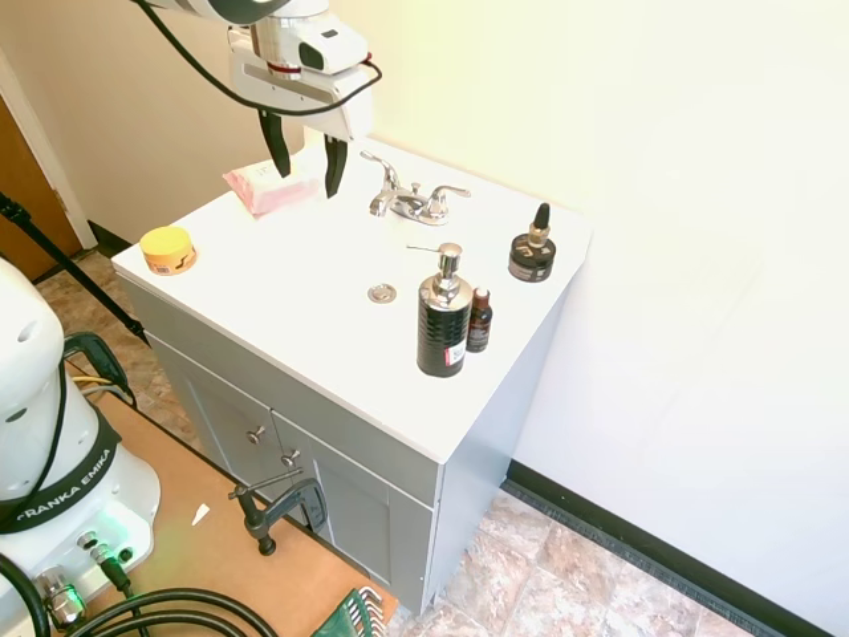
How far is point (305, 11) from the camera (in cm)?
54.0
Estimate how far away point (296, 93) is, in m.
0.612
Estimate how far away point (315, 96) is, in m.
0.598
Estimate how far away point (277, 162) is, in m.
0.714
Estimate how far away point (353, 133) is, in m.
0.600
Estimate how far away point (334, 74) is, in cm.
55.6
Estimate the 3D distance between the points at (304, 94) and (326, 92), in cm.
3.5
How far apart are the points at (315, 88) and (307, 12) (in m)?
0.076
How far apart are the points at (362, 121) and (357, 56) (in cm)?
6.7
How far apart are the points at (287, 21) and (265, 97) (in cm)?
12.1
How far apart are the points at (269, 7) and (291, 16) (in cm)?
6.0
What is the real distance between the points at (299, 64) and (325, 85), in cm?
3.7
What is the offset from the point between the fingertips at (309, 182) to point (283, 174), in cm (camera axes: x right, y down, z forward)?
-3.8, -1.3, 0.6
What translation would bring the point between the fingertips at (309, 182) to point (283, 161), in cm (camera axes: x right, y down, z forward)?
-3.5, -2.8, -0.5
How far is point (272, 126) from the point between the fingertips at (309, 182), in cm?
8.4
